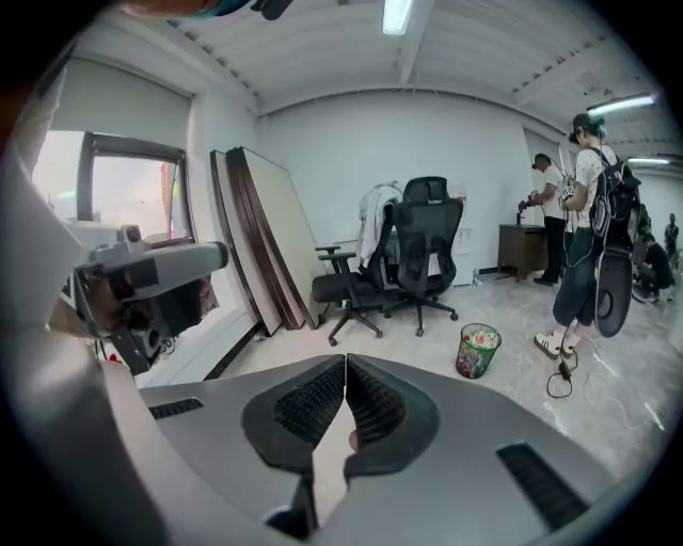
<question>Work out how far point (482, 206) is from the camera's viewpoint.
(1) 3.4 m (2) 1.7 m</question>
<answer>2</answer>
<question>Please tell me the depth of point (312, 215) as seen from the camera.
(1) 0.5 m (2) 1.0 m (3) 2.0 m</question>
<answer>3</answer>
<question>What depth would a depth sensor at the camera report for point (382, 134)?
(1) 2.7 m (2) 1.0 m (3) 0.6 m (4) 1.6 m</question>
<answer>4</answer>
<question>Depth reading at point (467, 183)?
(1) 0.5 m (2) 1.7 m (3) 1.1 m (4) 0.7 m</question>
<answer>2</answer>
<question>is the camera less than 1.2 m away from point (285, 147)
(1) Yes (2) No</question>
<answer>2</answer>
<question>what depth is point (397, 312) at
(1) 0.4 m (2) 0.7 m (3) 0.2 m (4) 1.6 m</question>
<answer>4</answer>
<question>What's the distance between point (397, 312) and point (285, 147)?
(1) 1.3 m (2) 0.3 m (3) 0.7 m (4) 2.5 m</question>
<answer>4</answer>
